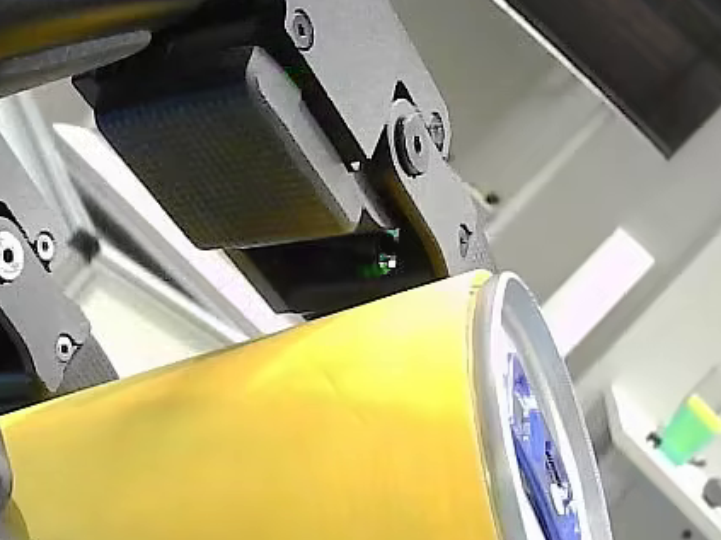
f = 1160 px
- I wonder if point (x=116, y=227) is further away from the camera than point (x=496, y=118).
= No.
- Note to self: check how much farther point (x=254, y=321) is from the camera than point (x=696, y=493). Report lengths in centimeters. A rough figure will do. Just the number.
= 79
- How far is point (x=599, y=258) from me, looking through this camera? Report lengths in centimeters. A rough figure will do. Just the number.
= 263
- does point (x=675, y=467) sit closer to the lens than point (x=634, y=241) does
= Yes.
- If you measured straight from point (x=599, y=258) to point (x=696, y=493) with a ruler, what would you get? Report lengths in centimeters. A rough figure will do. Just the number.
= 109
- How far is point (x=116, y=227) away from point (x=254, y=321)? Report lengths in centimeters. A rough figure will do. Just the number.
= 39
